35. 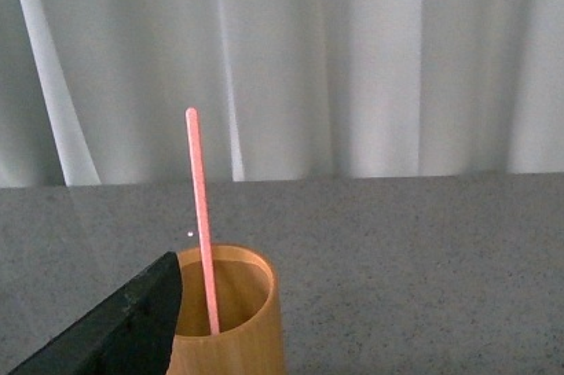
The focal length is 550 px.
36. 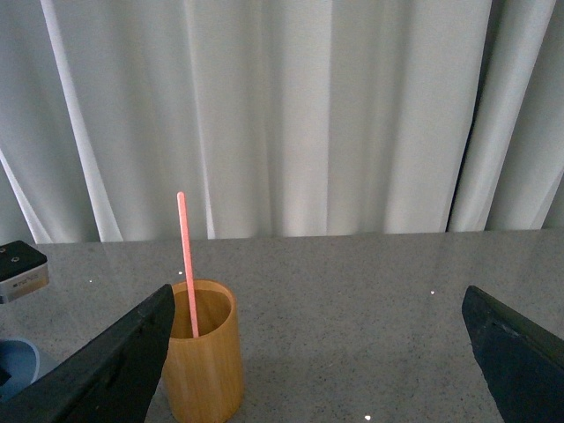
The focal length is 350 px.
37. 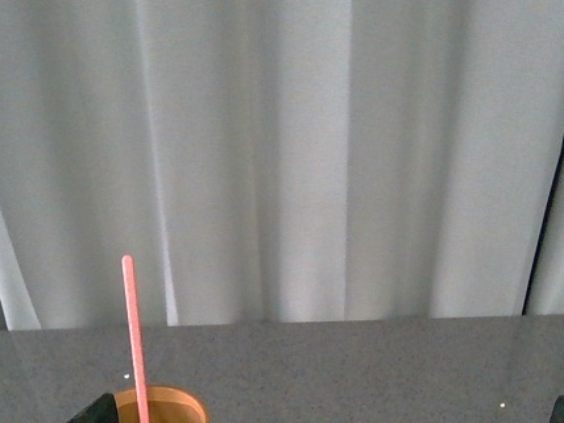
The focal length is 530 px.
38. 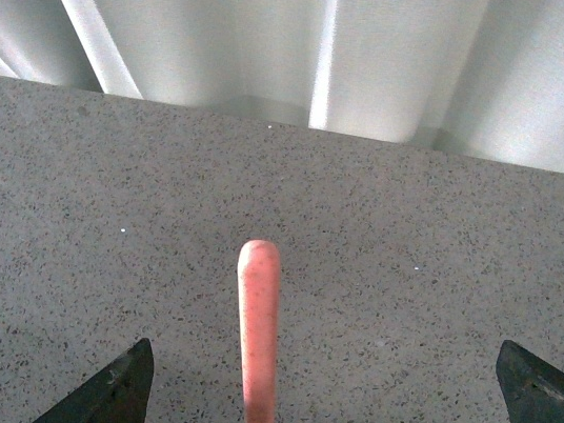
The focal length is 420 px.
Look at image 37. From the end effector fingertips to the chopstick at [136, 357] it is 26.9 cm.
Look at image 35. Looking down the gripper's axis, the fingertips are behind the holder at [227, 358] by 12.5 cm.
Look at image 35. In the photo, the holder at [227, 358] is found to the left of the gripper.
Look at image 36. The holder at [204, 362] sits 30.4 cm from the camera.
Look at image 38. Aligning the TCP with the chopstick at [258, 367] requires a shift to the left.
